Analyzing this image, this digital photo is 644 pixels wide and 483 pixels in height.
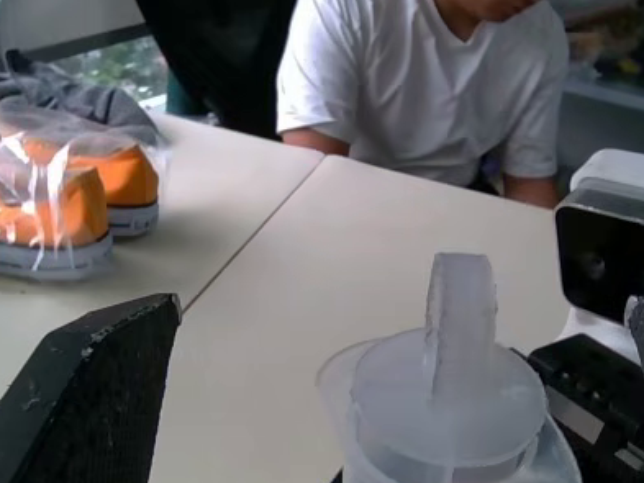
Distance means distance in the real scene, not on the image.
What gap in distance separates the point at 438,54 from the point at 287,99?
0.763 ft

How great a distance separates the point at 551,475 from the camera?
0.409ft

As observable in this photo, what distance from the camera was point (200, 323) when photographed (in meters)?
0.463

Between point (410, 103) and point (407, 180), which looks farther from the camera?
point (410, 103)

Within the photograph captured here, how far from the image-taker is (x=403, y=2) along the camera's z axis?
3.032ft

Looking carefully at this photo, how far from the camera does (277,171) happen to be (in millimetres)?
719

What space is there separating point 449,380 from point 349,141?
87.6 centimetres

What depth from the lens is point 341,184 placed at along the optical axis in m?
0.717

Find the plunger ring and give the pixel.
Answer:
[458,328]

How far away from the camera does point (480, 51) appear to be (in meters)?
0.976

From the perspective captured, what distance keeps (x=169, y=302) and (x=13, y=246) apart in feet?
1.345

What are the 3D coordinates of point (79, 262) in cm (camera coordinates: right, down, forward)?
(-17.3, 1.5, 46.6)

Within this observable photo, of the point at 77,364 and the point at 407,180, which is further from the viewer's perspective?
the point at 407,180

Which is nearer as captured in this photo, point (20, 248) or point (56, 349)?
point (56, 349)

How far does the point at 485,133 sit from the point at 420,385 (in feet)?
3.263

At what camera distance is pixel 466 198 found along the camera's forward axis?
29.22 inches

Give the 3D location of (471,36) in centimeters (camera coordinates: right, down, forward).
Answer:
(22.2, -30.6, 97.0)

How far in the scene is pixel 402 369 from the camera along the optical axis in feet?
0.391
